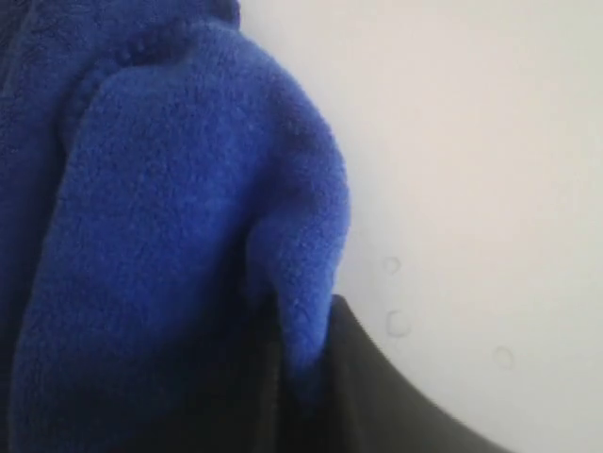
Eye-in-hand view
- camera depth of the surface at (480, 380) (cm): 13.6
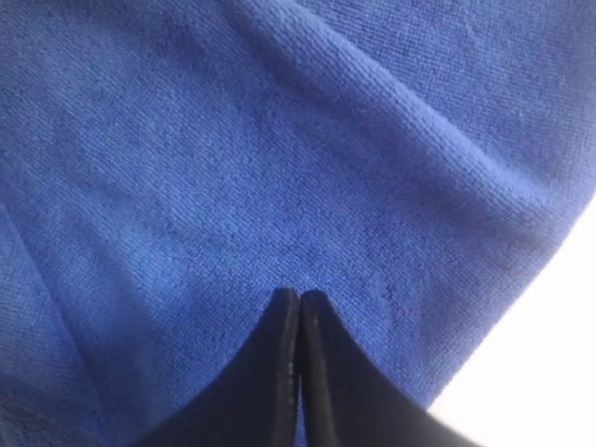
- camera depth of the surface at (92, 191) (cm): 15.0
